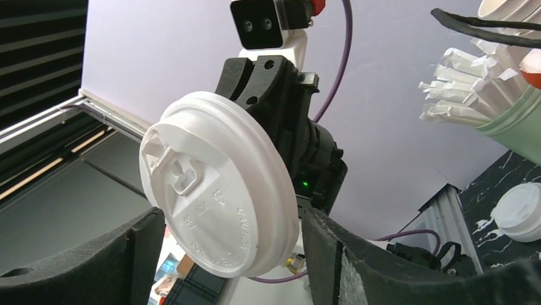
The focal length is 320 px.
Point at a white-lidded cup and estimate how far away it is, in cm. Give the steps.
Pixel: (524, 213)
Opposite edges: (519, 241), (532, 183)
Size in pixels = √((532 - 519)² + (241 - 183)²) = 59 px
Real size ≈ 8.8 cm
Distance from the camera = focal length · real size / size in pixels = 320 · 8.8 / 59 = 47.7 cm
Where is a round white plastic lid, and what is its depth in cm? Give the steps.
Pixel: (213, 168)
Opposite edges: (167, 108), (276, 266)
Size in pixels = √((276 - 167)² + (266 - 108)²) = 192 px
Real size ≈ 8.2 cm
Distance from the camera = focal length · real size / size in pixels = 320 · 8.2 / 192 = 13.7 cm
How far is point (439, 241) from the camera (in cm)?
64.1
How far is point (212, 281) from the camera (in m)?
2.584
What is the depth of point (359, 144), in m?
0.732
